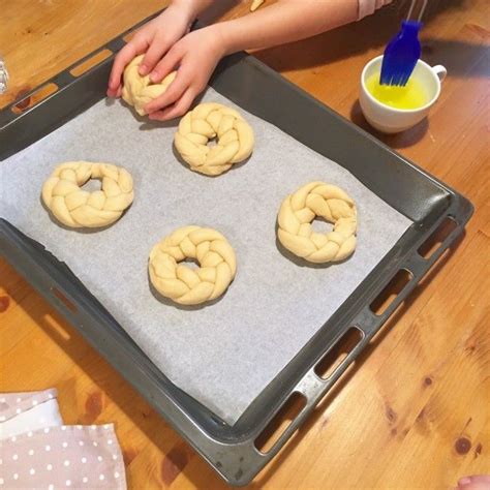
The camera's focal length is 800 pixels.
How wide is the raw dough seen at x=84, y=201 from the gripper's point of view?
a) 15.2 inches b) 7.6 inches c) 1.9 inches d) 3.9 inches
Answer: d
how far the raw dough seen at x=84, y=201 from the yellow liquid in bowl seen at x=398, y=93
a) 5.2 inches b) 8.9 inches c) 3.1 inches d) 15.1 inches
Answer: d
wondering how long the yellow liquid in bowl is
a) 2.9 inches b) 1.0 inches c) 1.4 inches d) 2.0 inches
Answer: a
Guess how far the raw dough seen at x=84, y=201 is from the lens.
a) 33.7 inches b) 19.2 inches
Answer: a
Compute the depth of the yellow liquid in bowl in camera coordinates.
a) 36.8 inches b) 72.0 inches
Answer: a
